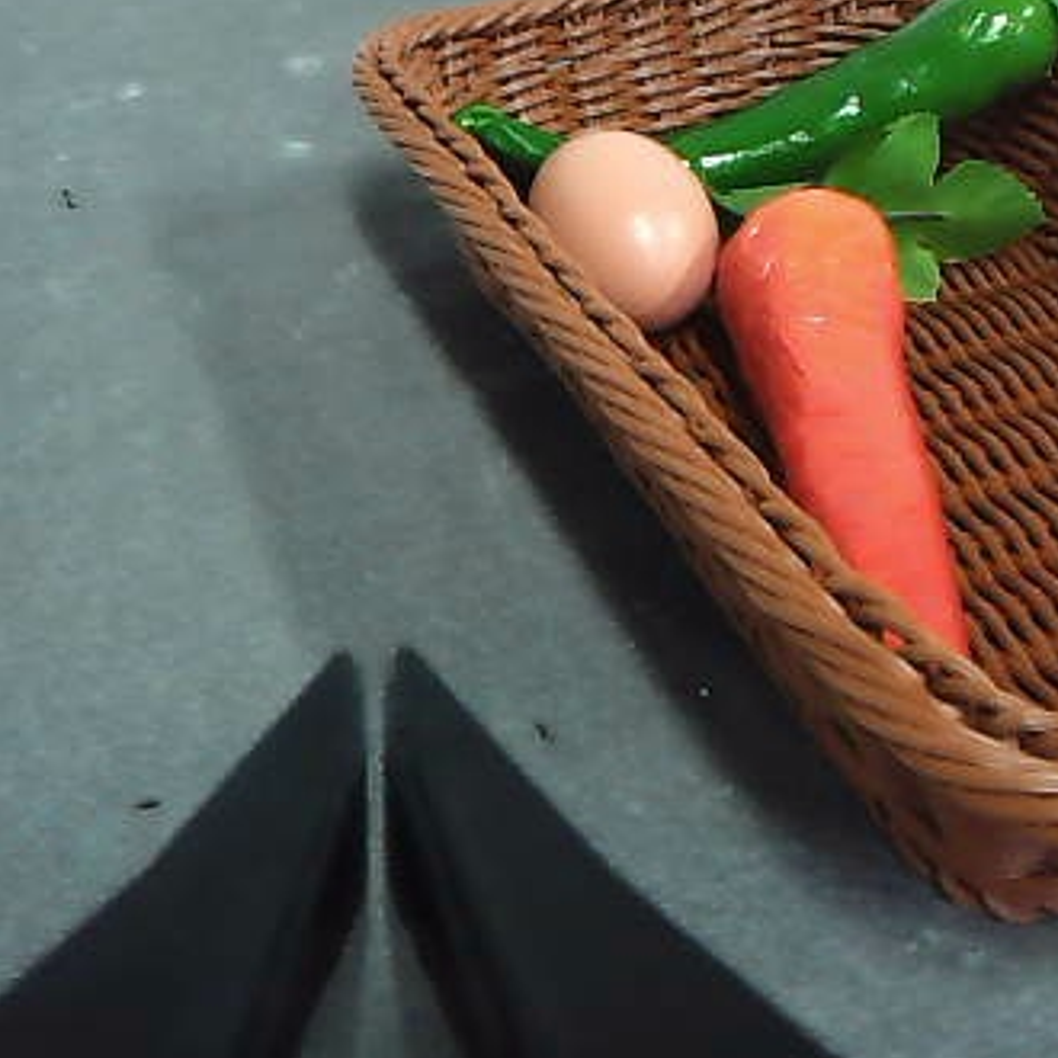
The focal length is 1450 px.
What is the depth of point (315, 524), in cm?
32.9
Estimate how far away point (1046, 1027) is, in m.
0.220
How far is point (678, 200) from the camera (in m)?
0.346
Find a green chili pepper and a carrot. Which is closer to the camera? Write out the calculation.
Green chili pepper: pixel (989, 36), depth ≈ 38.4 cm
Carrot: pixel (812, 306), depth ≈ 30.6 cm
Comparison: 30.6 < 38.4
Closer to the camera: carrot
